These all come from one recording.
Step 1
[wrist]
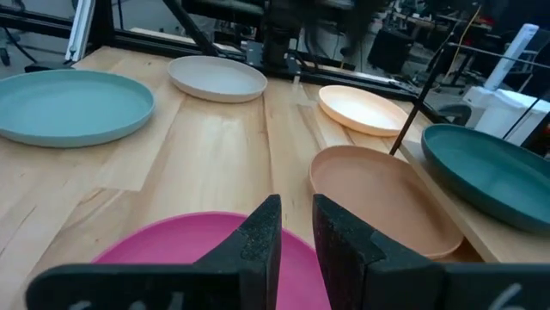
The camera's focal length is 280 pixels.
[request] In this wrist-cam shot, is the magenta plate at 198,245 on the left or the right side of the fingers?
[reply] Left.
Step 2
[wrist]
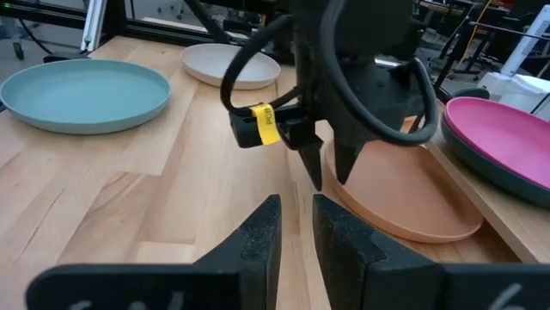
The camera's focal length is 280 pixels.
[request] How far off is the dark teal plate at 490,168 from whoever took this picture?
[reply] 279 mm.
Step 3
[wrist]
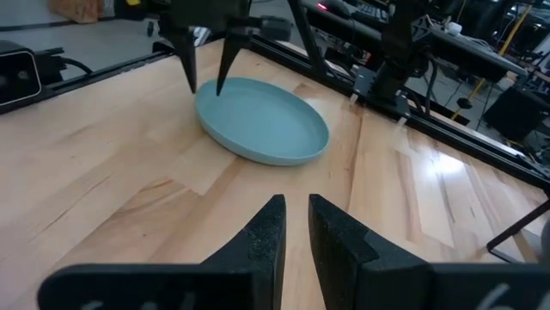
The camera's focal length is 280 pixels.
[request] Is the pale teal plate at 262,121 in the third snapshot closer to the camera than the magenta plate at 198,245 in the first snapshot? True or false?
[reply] False.
